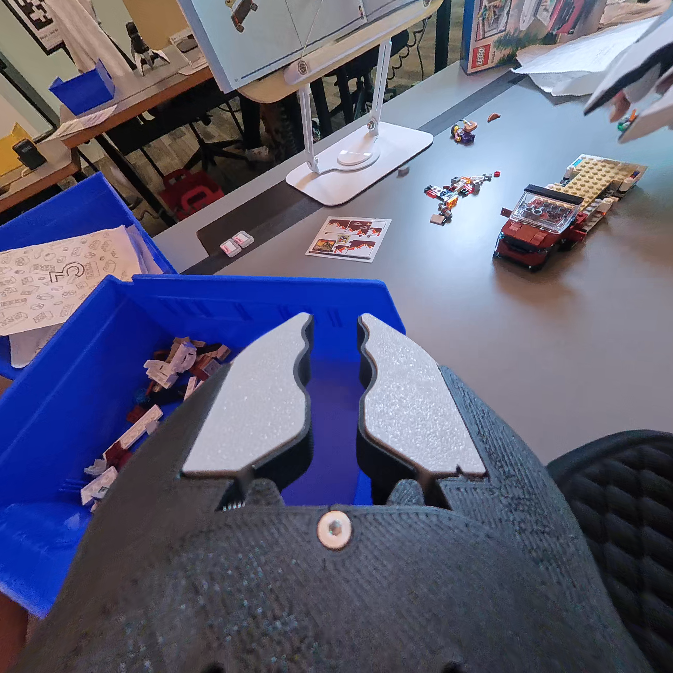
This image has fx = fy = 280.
In the real scene, point (102, 564) and point (80, 116) are separated by 1912 mm, point to point.
From where the picture was taken, point (148, 140) is about 1273 mm away.
From where the picture was taken, point (27, 5) is about 1579 mm away.
Of point (102, 564) and point (665, 610), the one with the larger depth is point (665, 610).
Point (481, 371) has a depth from the camera of 249 mm.
Between point (53, 257) and point (80, 116), the one lying at greater depth is point (80, 116).
